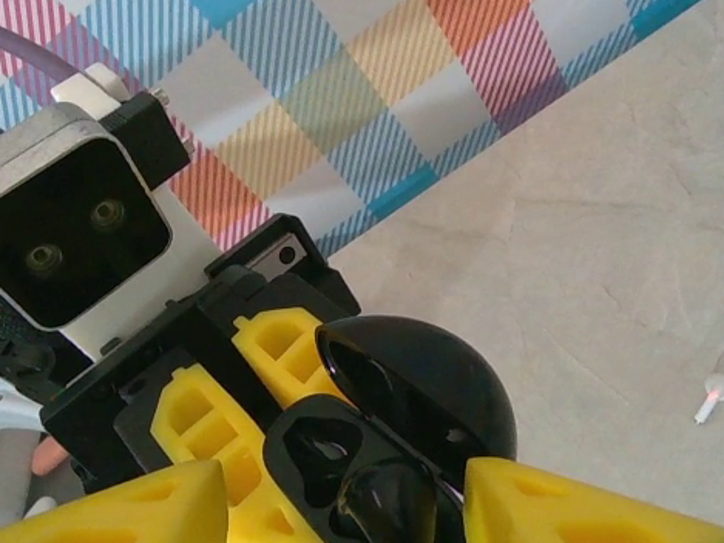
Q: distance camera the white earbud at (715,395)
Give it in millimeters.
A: 374
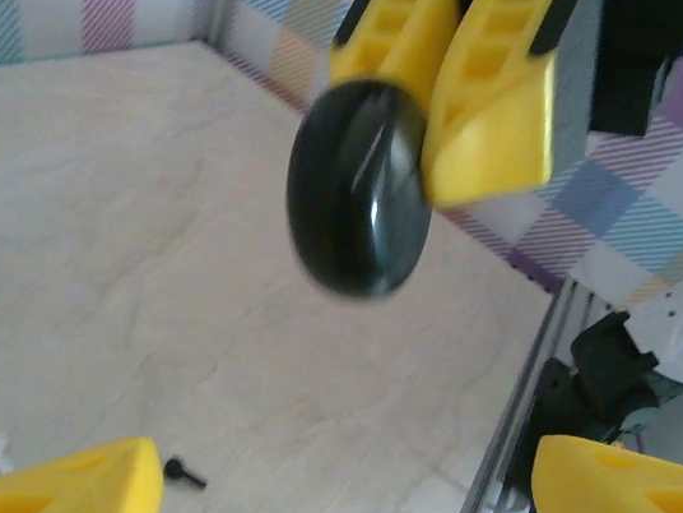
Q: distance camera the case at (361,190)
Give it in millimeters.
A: 95
